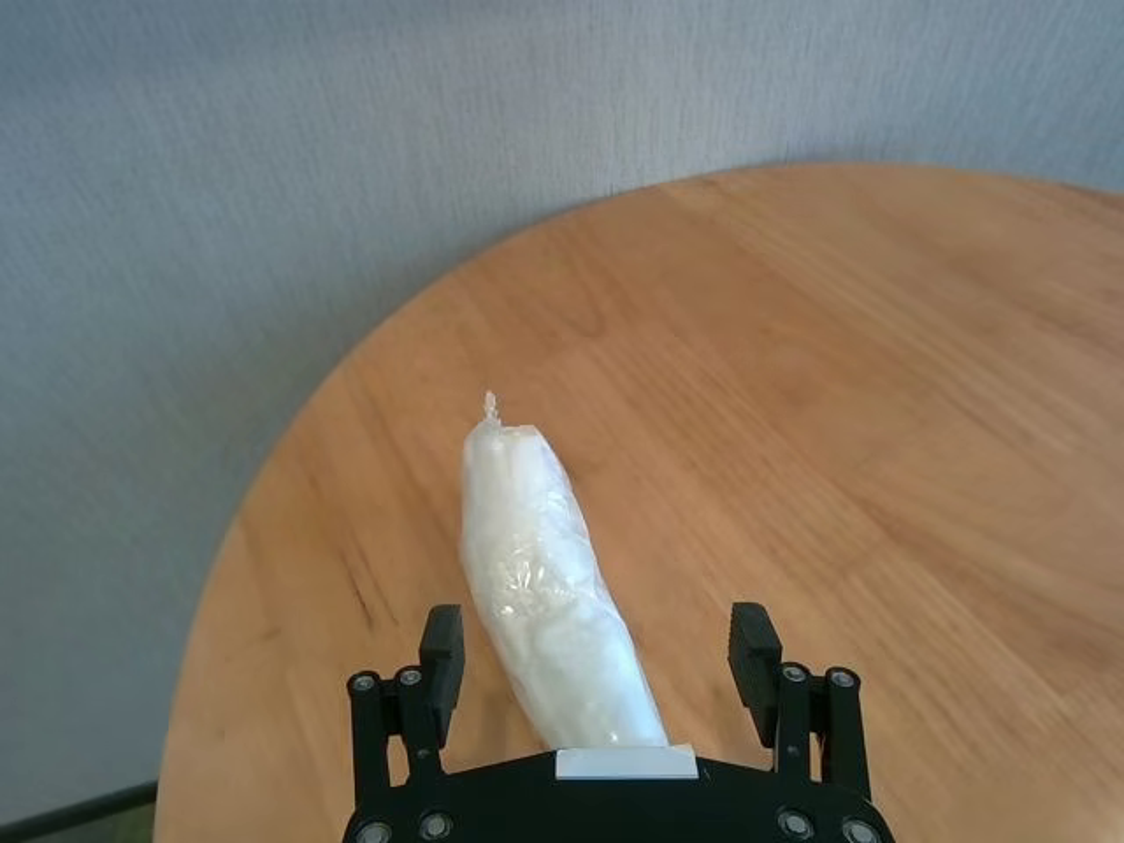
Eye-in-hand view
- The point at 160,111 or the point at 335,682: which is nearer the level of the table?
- The point at 335,682
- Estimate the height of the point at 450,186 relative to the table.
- Approx. 0.028 meters
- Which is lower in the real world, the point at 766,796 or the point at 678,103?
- The point at 678,103
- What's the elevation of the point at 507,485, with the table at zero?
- Approx. 0.046 meters
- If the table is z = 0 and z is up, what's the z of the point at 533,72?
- Approx. 0.085 meters
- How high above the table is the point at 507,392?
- Approx. 0.000 meters
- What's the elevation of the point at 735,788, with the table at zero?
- Approx. 0.130 meters
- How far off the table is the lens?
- Approx. 0.243 meters
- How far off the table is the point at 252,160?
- Approx. 0.068 meters
